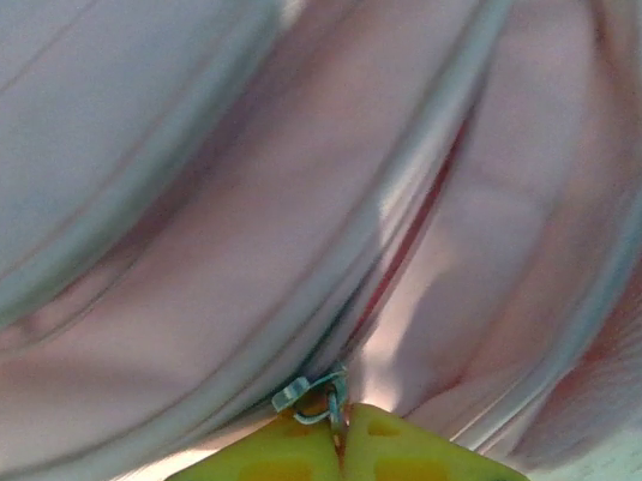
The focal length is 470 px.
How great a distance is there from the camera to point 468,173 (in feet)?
0.52

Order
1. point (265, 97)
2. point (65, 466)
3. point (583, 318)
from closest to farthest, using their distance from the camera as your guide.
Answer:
point (65, 466) → point (583, 318) → point (265, 97)

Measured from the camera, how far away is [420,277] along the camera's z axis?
0.15 metres

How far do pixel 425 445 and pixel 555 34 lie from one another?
0.17 meters

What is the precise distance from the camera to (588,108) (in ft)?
0.56

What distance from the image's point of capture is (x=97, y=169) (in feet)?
0.52

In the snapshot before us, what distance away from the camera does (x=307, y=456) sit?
7.0 cm

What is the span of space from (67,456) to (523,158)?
169 mm

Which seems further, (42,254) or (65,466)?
(42,254)

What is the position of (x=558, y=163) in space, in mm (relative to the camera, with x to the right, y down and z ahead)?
(84, -27, 163)

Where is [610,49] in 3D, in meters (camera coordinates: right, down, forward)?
(0.111, -0.073, 0.178)

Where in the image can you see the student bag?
[228, 182]

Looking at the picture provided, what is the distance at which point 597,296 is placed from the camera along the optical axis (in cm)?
15.0

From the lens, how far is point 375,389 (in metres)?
0.14

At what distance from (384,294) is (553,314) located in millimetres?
56

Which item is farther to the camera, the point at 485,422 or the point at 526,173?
the point at 526,173

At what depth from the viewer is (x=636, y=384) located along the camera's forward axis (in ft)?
0.51
